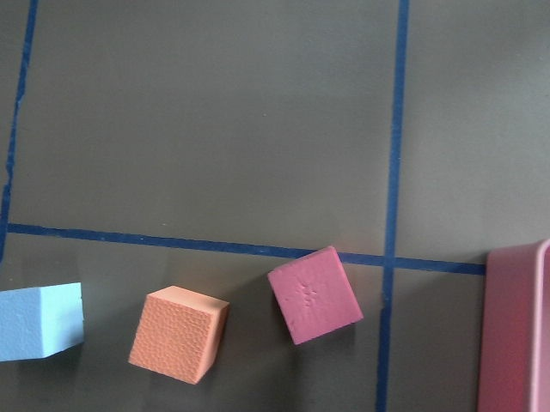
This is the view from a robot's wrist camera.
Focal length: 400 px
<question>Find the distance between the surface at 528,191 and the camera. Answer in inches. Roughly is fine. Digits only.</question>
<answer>15</answer>
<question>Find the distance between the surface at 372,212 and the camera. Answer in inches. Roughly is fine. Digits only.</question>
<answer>15</answer>
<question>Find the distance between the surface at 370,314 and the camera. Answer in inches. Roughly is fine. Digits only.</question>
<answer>15</answer>
